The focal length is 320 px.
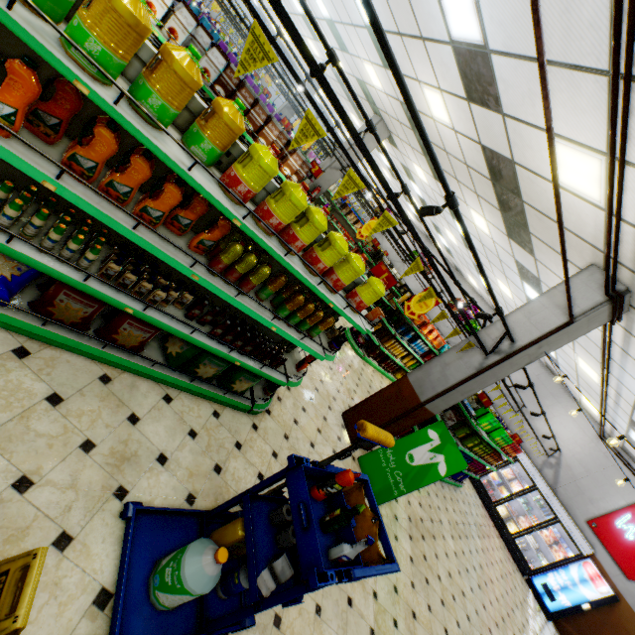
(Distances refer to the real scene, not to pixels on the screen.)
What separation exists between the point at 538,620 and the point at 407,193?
12.3 metres

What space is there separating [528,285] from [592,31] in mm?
6933

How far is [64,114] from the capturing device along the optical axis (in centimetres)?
191

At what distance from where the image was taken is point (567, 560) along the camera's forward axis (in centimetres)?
1000

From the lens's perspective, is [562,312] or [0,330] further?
[562,312]

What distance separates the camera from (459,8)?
3955mm

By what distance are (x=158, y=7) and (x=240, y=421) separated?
5.20 metres

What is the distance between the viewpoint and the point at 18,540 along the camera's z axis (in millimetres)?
1857

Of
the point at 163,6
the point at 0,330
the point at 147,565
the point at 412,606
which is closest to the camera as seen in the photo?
the point at 147,565

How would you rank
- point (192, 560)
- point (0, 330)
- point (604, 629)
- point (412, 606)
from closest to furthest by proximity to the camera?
point (192, 560)
point (0, 330)
point (412, 606)
point (604, 629)

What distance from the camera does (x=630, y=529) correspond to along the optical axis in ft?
33.1

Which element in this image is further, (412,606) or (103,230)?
(412,606)

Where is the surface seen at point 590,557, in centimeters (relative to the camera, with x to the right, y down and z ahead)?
(891, 781, 1034)

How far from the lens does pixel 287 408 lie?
16.4 ft

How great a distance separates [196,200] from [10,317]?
165 centimetres

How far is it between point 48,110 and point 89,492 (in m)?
2.51

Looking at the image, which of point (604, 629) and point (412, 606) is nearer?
point (412, 606)

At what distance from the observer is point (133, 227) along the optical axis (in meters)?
2.18

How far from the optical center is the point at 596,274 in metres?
4.91

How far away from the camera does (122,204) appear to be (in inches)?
86.3

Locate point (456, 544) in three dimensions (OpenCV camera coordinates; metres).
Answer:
(3.26, 5.29, 7.41)

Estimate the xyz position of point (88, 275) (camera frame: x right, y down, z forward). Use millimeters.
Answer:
(-1683, -310, 2336)

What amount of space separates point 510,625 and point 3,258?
11.1 metres
